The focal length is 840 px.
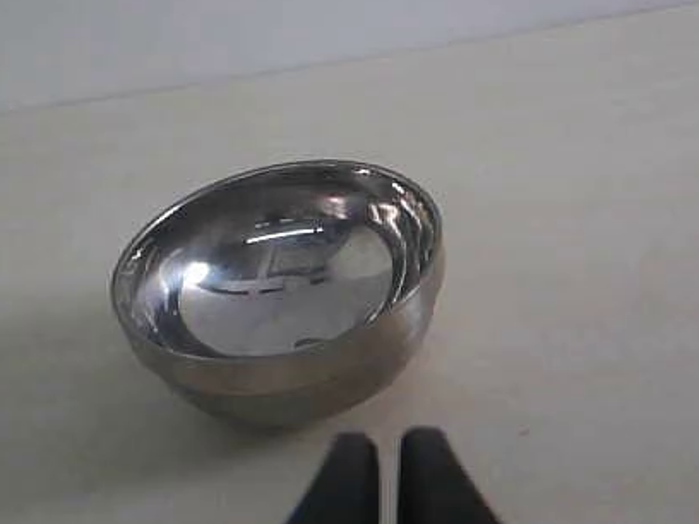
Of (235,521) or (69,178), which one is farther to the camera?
(69,178)

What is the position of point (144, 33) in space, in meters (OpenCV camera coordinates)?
(-0.153, -0.172, 0.647)

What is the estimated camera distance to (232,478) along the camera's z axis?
1.128ft

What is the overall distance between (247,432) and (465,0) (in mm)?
399

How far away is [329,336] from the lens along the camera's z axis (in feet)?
1.141

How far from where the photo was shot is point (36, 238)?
519mm

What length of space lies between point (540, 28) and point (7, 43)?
1.321 feet

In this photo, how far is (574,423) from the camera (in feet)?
1.100

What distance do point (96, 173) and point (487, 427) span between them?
34.7cm

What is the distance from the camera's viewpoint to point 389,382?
0.338m

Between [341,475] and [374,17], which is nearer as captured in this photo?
[341,475]

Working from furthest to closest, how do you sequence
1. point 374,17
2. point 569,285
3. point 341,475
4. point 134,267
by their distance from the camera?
1. point 374,17
2. point 569,285
3. point 134,267
4. point 341,475

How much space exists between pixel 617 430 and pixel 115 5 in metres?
0.485

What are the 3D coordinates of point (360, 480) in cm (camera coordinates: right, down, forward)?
(0.1, 2.6, 10.0)

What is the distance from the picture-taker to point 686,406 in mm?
333

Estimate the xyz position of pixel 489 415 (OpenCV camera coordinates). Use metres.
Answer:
(0.058, 0.063, 0.346)

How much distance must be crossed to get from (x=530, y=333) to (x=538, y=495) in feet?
0.291

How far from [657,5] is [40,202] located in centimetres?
46.3

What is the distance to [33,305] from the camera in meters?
0.464

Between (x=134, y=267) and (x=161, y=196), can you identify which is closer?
(x=134, y=267)

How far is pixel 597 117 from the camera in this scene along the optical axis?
52.4 centimetres

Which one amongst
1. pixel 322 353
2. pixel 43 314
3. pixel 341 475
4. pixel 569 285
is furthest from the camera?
pixel 43 314

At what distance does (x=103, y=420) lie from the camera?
384 mm
